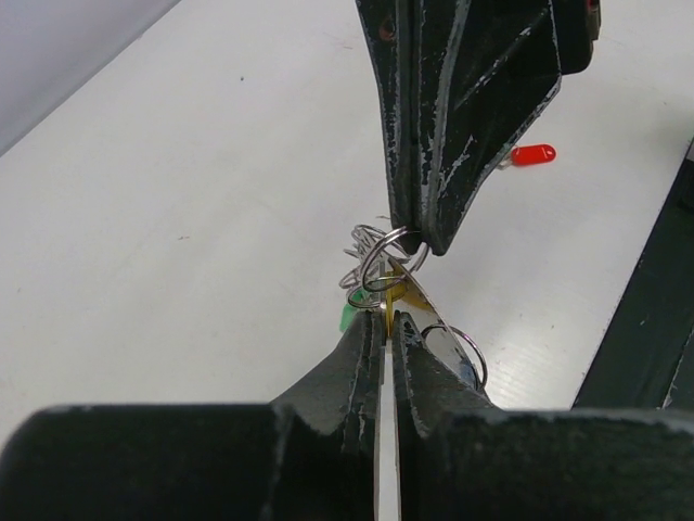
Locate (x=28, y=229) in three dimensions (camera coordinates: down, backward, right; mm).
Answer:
(-34, -556, -352)

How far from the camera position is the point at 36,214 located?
0.56m

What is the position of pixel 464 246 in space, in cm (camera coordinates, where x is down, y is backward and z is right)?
(-1.3, -44.5, 11.4)

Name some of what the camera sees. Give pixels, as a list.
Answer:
- green tag [350,315]
- keyring [387,248]
- keys [398,294]

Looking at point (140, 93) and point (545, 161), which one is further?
point (140, 93)

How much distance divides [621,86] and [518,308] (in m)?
0.29

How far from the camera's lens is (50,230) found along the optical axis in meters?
0.55

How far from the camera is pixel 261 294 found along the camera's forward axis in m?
0.46

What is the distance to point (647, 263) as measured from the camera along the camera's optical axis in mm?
406

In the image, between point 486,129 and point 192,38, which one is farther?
point 192,38

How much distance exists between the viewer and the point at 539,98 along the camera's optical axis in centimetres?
13.7

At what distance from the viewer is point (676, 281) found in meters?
0.39

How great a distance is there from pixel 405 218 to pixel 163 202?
1.567 ft

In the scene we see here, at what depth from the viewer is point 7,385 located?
47.1 cm

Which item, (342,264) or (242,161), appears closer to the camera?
(342,264)

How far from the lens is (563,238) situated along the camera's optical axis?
43.0 centimetres

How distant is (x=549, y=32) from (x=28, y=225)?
0.59m

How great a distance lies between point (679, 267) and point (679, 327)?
0.192 ft
